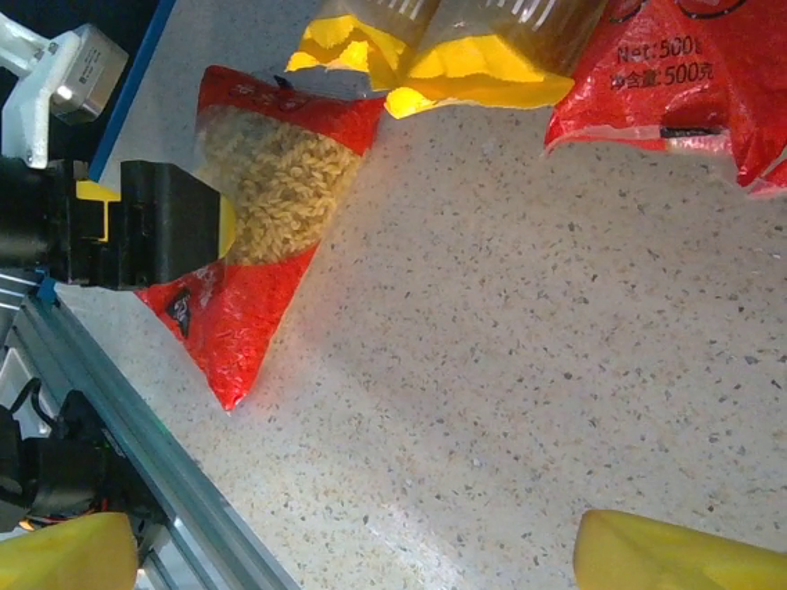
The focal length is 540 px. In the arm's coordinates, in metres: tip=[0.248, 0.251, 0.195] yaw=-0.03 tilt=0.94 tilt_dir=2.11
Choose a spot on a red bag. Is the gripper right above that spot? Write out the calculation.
Red bag: at (681, 68)
Where the gripper would land: (608, 512)
Offset right in the picture ~ 0.060 m
Offset up in the picture ~ 0.132 m
Picture right, in the arm's axes = (cos(yaw), sin(yaw)) = (cos(-0.03), sin(-0.03)) = (1.000, -0.030)
Picture up, in the arm's axes = (-sin(yaw), cos(yaw)) = (0.030, 1.000)
Move = offset right * picture right + offset up * picture up = 0.060 * (1.000, -0.030) + 0.132 * (0.030, 1.000) = (0.064, 0.130) m
Target = tip + move = (0.248, 0.251) + (0.064, 0.130) = (0.312, 0.381) m
Length of the move = sqrt(0.064**2 + 0.130**2) = 0.145 m
Lined up (within 0.02 m)? 0.145 >= 0.02, so no
